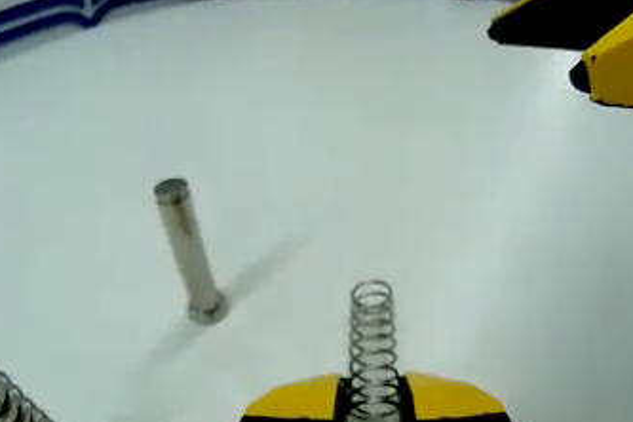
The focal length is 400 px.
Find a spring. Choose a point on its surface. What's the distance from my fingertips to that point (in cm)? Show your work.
Where the fingertips would meet: pixel (373, 375), depth: about 11.6 cm
Spring: pixel (373, 337), depth: about 14.1 cm
Ahead = object depth - fingertip depth = 14.1 - 11.6 = 2.5 cm
Right of the fingertips: about 0.1 cm
Down from the fingertips: about -0.3 cm
Straight-line distance = sqrt(ahead^2 + right^2 + down^2) = sqrt(2.5^2 + 0.1^2 + (-0.3)^2) = 2.5 cm
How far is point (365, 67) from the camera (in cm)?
43.0
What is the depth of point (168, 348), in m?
0.129
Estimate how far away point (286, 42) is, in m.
0.525
